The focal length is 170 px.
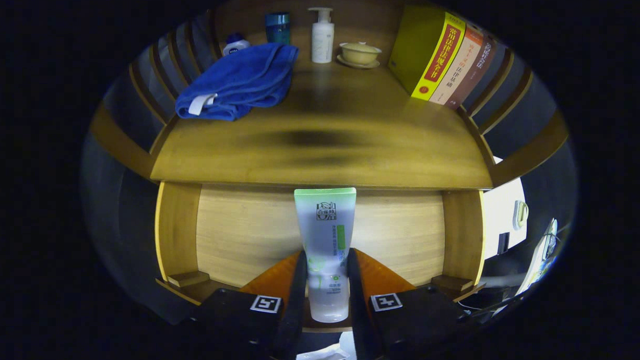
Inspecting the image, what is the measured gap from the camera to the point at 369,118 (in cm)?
23.9

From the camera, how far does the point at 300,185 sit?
0.199 metres

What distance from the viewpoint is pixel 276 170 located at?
0.670 ft

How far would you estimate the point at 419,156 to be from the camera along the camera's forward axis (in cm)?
21.3

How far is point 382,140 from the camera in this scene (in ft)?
0.730

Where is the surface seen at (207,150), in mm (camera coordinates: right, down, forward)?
(-172, -53, 217)

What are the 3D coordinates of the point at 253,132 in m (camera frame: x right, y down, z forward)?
(-0.097, -0.080, 0.227)

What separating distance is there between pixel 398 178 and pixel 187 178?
0.972ft

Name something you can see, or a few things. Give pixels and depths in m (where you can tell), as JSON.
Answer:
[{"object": "folded blue towel", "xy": [239, 81], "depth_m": 0.187}, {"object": "tube", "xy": [326, 253], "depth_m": 0.116}, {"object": "teal cup", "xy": [277, 27]}, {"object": "white pump bottle", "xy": [322, 36]}, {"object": "lidded yellow bowl", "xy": [359, 54]}, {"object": "open drawer", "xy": [239, 232]}]

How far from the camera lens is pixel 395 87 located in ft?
0.899

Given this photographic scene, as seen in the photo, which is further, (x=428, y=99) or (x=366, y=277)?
(x=428, y=99)

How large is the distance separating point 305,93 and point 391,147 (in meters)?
0.177

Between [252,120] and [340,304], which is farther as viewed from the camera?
[252,120]

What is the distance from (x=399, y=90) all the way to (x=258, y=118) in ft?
0.892

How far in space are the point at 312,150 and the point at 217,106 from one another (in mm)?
164

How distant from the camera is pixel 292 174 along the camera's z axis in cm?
20.3

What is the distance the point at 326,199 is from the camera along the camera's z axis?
0.387ft
